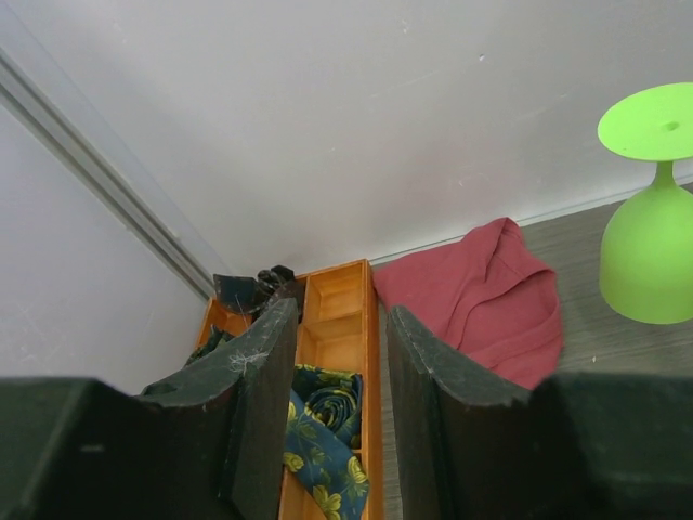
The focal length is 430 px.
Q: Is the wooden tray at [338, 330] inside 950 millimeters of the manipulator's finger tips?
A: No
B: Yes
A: B
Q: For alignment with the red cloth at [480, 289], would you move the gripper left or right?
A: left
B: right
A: B
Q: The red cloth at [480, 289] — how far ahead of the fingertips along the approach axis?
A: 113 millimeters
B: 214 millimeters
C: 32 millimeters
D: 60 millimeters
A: B
